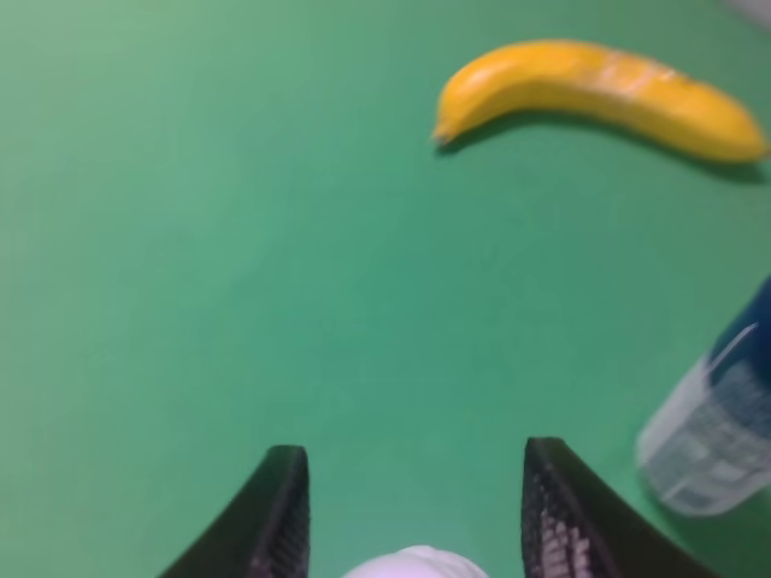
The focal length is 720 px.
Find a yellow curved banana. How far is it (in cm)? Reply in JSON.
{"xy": [630, 90], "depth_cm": 39.8}
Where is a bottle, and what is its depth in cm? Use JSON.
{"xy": [705, 444], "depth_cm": 25.8}
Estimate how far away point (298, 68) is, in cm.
46.8
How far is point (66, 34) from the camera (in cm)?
49.7
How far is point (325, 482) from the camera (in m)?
0.330
